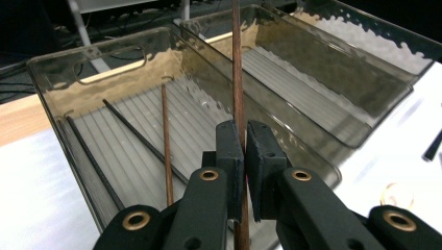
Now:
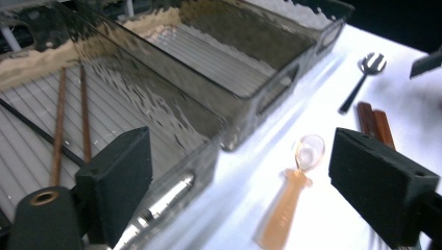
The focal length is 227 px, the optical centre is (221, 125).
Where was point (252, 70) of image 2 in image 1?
[330, 102]
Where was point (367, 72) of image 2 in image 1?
out of view
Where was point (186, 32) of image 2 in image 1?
[263, 56]
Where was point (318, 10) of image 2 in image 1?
[402, 45]
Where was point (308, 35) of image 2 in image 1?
[402, 79]
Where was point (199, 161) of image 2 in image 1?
hidden
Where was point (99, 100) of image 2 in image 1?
[192, 119]
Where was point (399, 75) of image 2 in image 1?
out of view
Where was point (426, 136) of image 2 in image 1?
out of view
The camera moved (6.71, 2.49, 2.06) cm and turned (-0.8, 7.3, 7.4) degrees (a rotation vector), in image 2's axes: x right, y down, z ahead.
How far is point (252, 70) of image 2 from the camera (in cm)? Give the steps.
Same point in image 1: (330, 102)
Lens distortion: small
Without the rotation = (330, 102) rotated by (0.8, -7.3, -7.4) degrees = (293, 89)
Disparity in x = 293 - 252 = 41 px
Pixels from centre = 293 - 221 = 72 px
Depth = (focal length · move right - pixels from centre · move ahead) / disparity = (227 · 6.71 - 72 · 2.06) / 41 = (1523.17 - 148.32) / 41 = 1374.85 / 41 = 33.5 cm
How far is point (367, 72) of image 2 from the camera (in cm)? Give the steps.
Same point in image 1: out of view, so can't triangulate
Depth ≈ 37.2 cm
